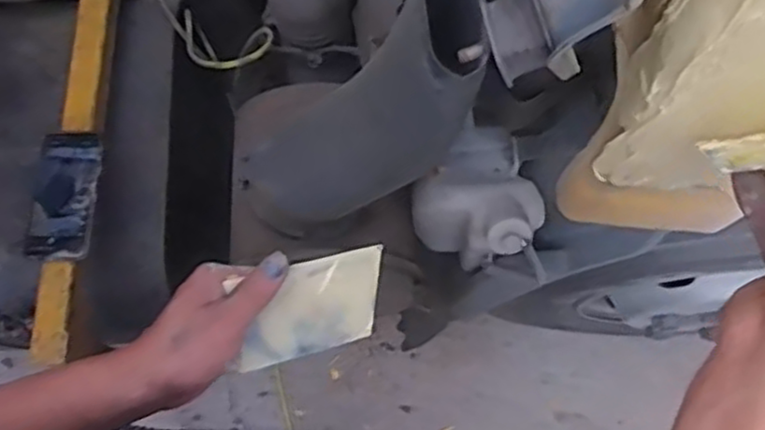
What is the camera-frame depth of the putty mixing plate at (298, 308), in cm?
57.2
